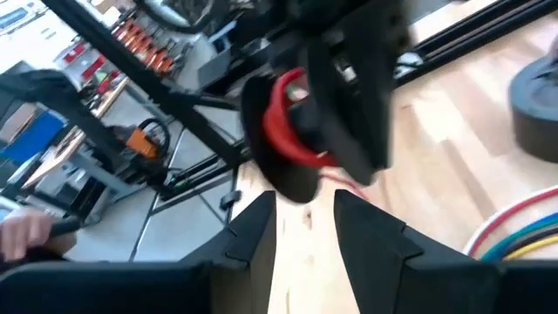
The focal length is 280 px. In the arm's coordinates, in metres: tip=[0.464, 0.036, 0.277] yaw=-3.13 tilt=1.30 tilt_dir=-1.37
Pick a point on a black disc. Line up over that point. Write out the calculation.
Black disc: at (534, 87)
Going straight down, the gripper lands: below the picture
Gap right in the picture ≈ 0.185 m
Gap up in the picture ≈ 0.200 m
Picture right, in the arm's axes = (cos(yaw), sin(yaw)) = (cos(-3.13), sin(-3.13)) = (-1.000, -0.012)
Picture up, in the arm's axes = (-sin(yaw), cos(yaw)) = (0.012, -1.000)
Move = gap right × picture right + gap up × picture up = 0.185 × (-1.000, -0.012) + 0.200 × (0.012, -1.000) = (-0.183, -0.202) m
New position = tip + move = (0.464, 0.036) + (-0.183, -0.202) = (0.281, -0.166) m
Length of the move = √((-0.183)² + (-0.202)²) = 0.273 m
Lined up before the move (within 0.02 m)? 0.273 ≥ 0.02, so no
